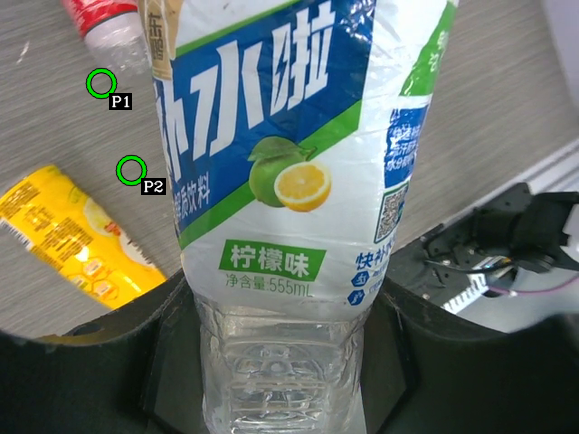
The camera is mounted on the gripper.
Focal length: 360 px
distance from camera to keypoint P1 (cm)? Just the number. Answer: 35.8
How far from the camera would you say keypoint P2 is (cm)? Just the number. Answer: 37.0
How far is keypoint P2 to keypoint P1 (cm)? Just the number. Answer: 9.2
